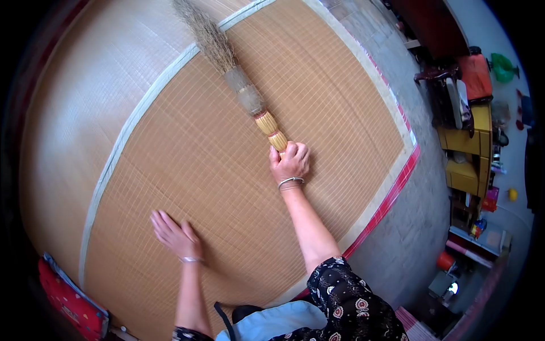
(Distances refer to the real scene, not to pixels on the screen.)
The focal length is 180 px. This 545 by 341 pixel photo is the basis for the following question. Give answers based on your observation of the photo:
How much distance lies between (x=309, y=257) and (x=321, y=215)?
188 millimetres

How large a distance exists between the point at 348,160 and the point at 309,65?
29.2 centimetres

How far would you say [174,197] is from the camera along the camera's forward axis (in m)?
0.375

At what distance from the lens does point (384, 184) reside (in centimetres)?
54.8

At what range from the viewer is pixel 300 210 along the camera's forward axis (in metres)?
0.390

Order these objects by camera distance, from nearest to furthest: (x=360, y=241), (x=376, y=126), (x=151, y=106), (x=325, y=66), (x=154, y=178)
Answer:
1. (x=151, y=106)
2. (x=154, y=178)
3. (x=325, y=66)
4. (x=376, y=126)
5. (x=360, y=241)

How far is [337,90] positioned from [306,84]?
0.101 m

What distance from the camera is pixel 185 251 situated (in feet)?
1.202

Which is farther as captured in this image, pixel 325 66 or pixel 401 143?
pixel 401 143

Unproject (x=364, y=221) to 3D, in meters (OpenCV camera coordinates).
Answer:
(0.329, 0.186, 0.542)

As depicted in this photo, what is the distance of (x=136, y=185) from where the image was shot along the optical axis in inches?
13.44

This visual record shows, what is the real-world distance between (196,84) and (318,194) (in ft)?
1.394

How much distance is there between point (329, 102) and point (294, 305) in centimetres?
65.7

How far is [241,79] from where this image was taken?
314 mm

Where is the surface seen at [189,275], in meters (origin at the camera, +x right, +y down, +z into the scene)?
(-0.199, 0.253, 0.331)

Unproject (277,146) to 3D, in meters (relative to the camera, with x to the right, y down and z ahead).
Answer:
(0.012, -0.053, 0.405)

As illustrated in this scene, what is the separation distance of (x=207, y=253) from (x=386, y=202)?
655mm

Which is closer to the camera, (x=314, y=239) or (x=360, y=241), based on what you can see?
(x=314, y=239)

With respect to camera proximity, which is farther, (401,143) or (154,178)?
(401,143)

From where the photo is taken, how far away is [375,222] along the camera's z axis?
1.931 feet

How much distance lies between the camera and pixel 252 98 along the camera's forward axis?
33.3cm

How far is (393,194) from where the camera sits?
0.583 m

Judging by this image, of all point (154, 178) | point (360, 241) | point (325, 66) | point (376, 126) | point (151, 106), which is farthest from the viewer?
point (360, 241)
